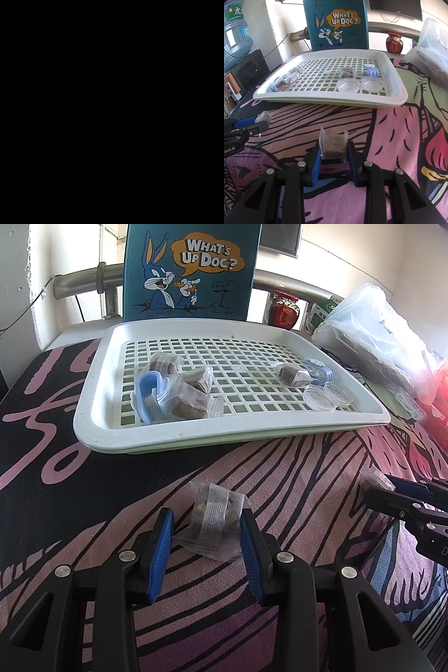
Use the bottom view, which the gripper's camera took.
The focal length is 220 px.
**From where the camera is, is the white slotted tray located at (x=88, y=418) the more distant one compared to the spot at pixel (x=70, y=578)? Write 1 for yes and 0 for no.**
1

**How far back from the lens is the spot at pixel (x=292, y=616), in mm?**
About 48 mm.

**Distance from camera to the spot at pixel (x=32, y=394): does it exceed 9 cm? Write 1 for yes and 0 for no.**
1

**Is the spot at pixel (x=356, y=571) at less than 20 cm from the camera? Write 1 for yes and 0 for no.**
1

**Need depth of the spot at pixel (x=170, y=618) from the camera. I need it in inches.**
Its depth is about 3.4 in.

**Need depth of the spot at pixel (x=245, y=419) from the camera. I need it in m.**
I'd say 0.141 m.

